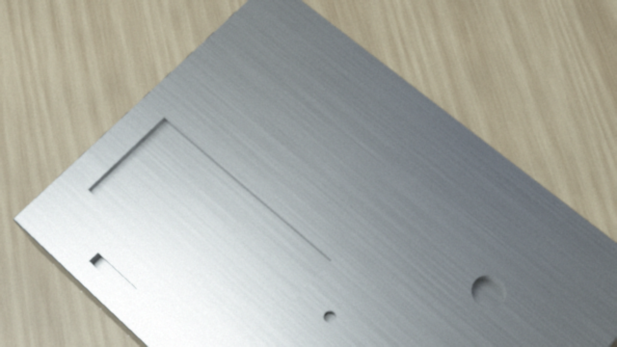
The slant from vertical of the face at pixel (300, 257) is 90 deg.
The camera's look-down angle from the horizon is 67 deg.
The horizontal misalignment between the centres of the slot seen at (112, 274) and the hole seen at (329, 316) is 7.1 cm.
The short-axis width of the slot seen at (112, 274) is 0.4 cm.
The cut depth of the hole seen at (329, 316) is 0.4 cm.
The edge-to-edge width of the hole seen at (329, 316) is 0.4 cm.
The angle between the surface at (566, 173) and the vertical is 90 deg.
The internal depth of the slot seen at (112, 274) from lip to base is 0.6 cm.
